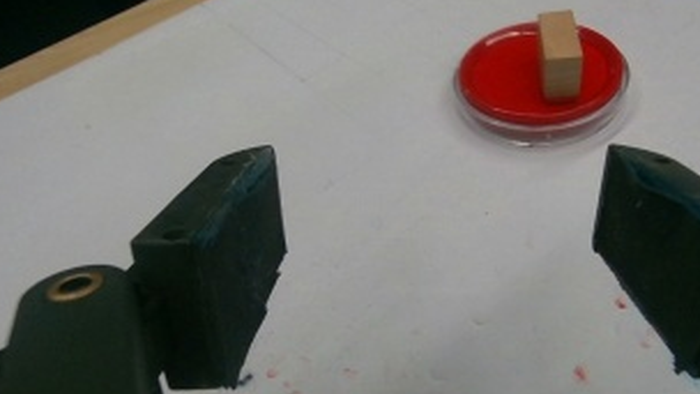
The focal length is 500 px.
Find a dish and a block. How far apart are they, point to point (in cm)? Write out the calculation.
Dish: pixel (503, 79), depth ≈ 23.7 cm
Block: pixel (558, 51), depth ≈ 20.2 cm
Difference across the image ≈ 1.7 cm
Depth difference = 23.7 - 20.2 = 3.5 cm
Total distance = sqrt(difference across the image^2 + depth difference^2) = sqrt(1.7^2 + 3.5^2) = 3.9 cm
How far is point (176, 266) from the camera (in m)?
0.073
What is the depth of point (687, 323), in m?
0.081
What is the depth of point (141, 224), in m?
0.232
